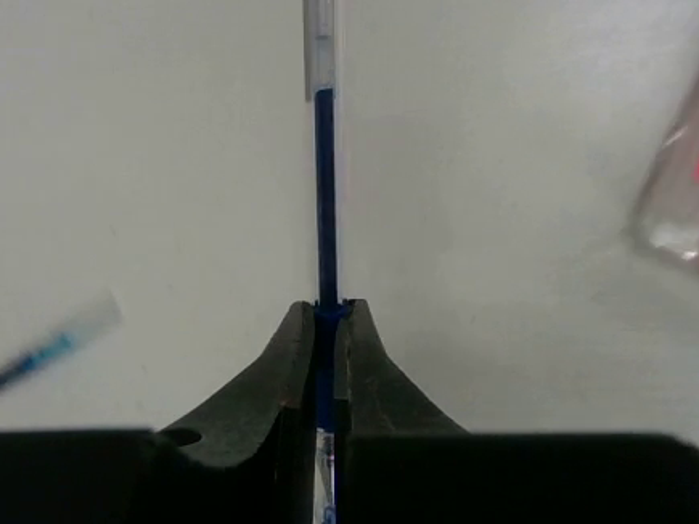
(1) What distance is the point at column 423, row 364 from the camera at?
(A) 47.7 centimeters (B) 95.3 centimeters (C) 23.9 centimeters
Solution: C
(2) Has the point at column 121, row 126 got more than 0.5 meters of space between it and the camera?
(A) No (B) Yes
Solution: A
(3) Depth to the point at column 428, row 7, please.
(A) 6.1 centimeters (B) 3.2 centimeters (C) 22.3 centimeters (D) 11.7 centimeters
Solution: C
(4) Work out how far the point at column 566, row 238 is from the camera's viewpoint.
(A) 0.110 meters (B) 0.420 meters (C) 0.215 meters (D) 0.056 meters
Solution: C
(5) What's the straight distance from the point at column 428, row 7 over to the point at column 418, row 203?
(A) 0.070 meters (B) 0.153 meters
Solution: A
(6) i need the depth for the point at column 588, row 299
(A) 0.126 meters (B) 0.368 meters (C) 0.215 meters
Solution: C
